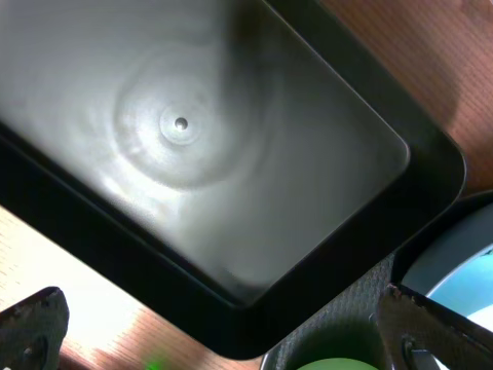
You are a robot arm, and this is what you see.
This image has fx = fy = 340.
Q1. The gripper should point straight at the shallow black tray at pixel x=239, y=329. How far must it move in each in-plane direction?
A1. right: 1.2 cm, down: 12.4 cm

